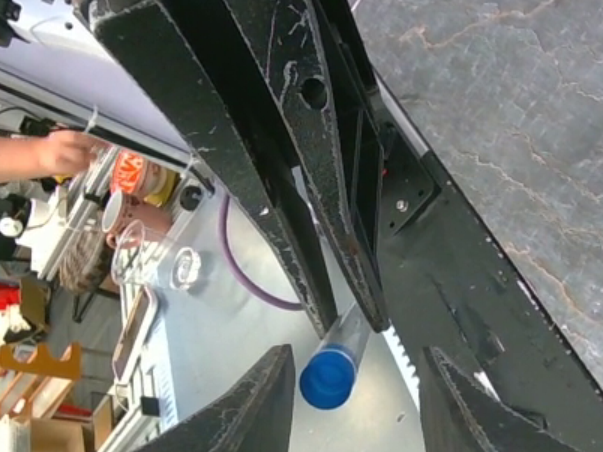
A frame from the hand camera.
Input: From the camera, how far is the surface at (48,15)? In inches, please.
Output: 19 inches
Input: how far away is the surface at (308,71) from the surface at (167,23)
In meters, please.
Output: 0.04 meters
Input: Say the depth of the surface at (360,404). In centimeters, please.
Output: 50 centimeters
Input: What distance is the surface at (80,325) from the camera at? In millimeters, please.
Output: 3604 millimeters
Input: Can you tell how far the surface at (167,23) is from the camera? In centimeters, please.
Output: 16 centimeters
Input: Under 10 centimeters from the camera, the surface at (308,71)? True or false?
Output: false
